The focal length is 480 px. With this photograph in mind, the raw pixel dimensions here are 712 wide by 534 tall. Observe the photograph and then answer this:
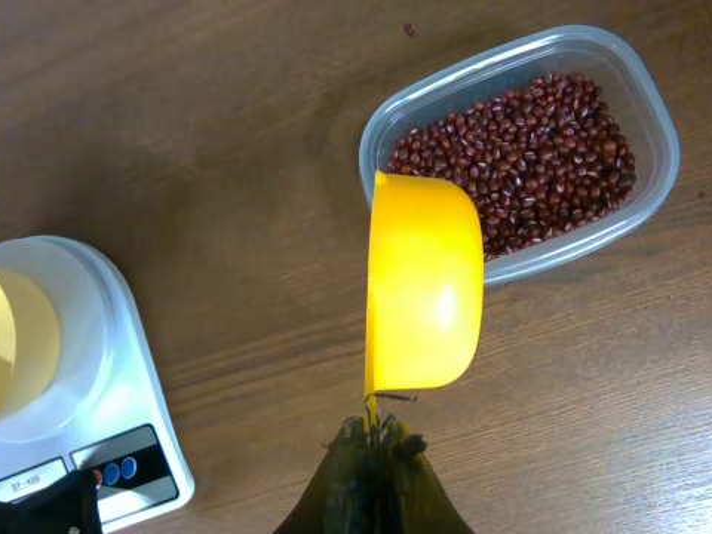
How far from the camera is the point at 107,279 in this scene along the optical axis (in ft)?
1.16

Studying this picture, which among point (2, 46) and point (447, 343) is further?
point (2, 46)

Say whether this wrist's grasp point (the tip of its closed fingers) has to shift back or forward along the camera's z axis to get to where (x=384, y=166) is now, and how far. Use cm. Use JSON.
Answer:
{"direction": "forward", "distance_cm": 19.0}

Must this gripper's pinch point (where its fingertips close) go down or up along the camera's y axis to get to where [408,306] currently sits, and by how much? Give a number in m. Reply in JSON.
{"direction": "up", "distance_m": 0.027}

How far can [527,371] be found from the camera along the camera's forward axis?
30.9cm

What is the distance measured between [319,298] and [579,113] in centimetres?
20.5

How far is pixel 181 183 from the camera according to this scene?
0.38 meters

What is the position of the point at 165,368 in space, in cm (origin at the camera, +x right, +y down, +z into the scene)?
(-14.1, 7.5, 36.4)

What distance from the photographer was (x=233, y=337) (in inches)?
13.98

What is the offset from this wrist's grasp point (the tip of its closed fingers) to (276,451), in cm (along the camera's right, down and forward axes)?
(-6.0, 9.5, 24.5)

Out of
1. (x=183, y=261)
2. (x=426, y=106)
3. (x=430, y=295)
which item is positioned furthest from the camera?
(x=183, y=261)

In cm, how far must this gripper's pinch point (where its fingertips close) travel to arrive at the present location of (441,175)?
21.9

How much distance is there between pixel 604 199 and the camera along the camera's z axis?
267mm

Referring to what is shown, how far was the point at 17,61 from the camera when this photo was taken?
425mm

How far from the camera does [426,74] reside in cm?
34.5

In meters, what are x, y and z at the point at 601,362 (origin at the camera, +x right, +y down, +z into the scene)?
(0.158, 0.061, 0.300)

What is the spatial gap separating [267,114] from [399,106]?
0.455 ft

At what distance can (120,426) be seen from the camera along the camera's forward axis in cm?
34.3

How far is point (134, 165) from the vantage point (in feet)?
1.27

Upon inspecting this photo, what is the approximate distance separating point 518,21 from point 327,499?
361mm

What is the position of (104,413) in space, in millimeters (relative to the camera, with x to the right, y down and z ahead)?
(-176, 103, 345)

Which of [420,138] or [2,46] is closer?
[420,138]

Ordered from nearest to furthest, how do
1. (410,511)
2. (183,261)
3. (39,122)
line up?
(410,511)
(183,261)
(39,122)

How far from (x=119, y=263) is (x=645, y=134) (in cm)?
37.0

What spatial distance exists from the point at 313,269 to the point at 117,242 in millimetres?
161

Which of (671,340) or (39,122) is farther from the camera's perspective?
(39,122)

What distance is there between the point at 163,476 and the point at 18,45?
0.38 metres
